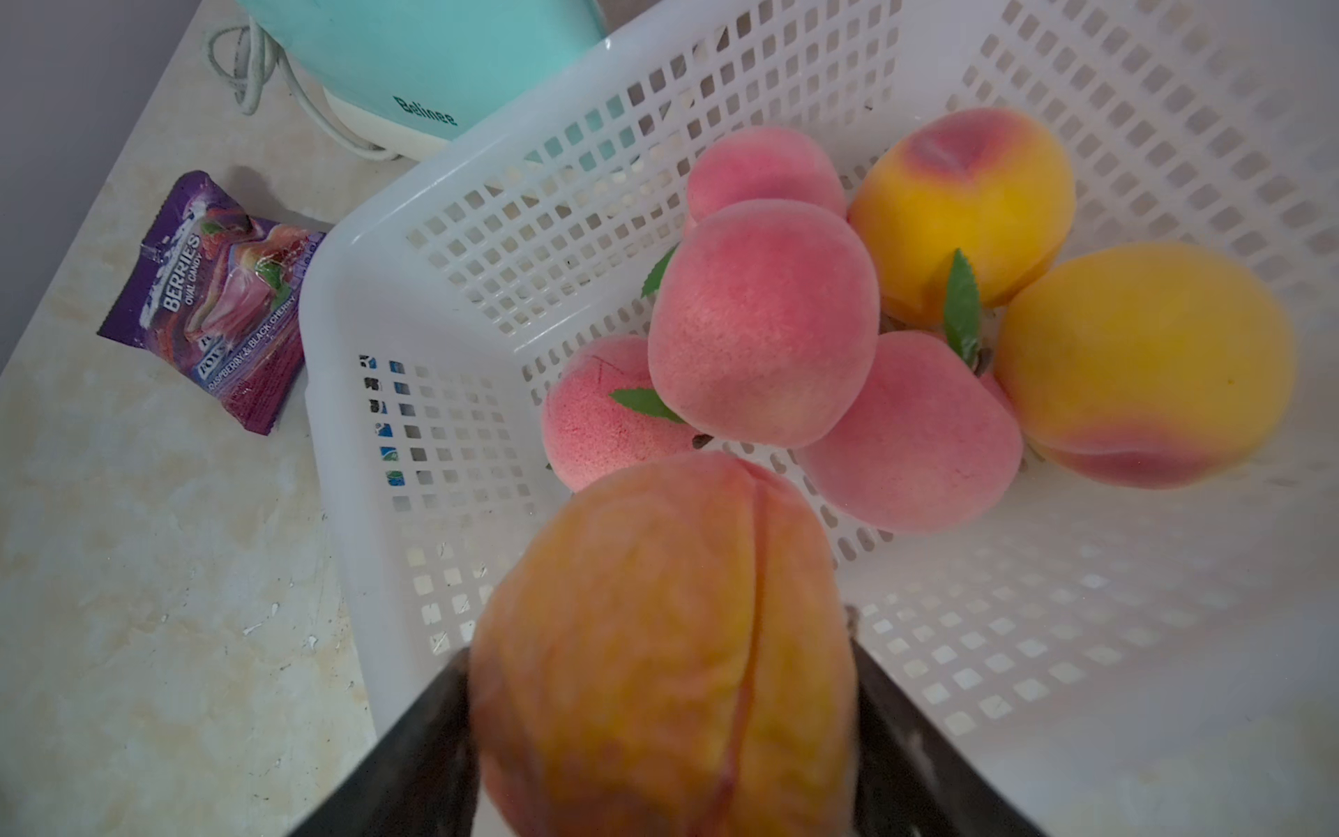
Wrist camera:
Q1. Check whether the width of the heaped peaches is under 0.03 metres. Write 1 for yes and 0 for no.
A1. 0

Q2. What's the distance to the wrinkled orange peach from the camera position? [m] Number only.
A2. 0.074

Q3. Could you work out the distance between the heaped peaches near x=760, y=321 and the wrinkled orange peach near x=652, y=580? [m] Number only.
A3. 0.083

